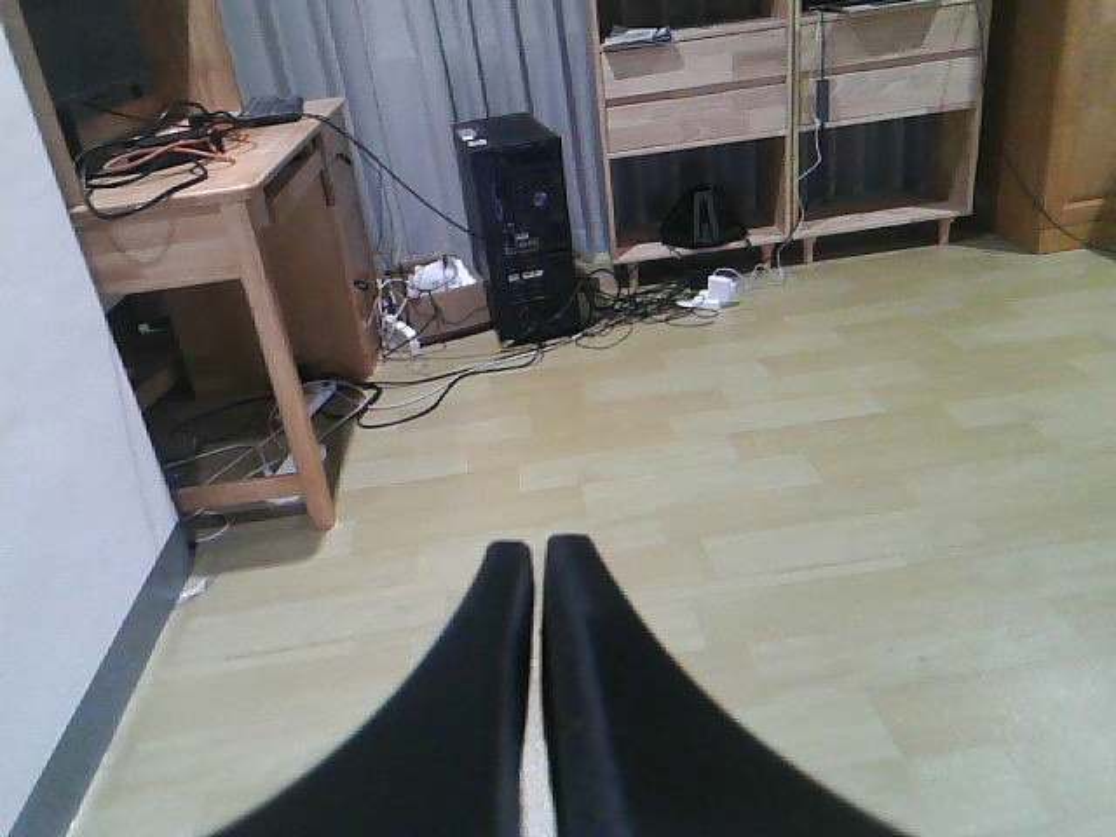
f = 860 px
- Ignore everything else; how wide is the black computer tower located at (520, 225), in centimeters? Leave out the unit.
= 26.7
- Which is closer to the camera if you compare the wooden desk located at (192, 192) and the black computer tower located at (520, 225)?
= wooden desk
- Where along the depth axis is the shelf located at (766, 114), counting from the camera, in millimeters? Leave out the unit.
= 2639
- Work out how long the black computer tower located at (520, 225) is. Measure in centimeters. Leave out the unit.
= 69.9
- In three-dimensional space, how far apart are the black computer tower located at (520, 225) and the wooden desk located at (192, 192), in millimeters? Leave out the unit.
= 1057
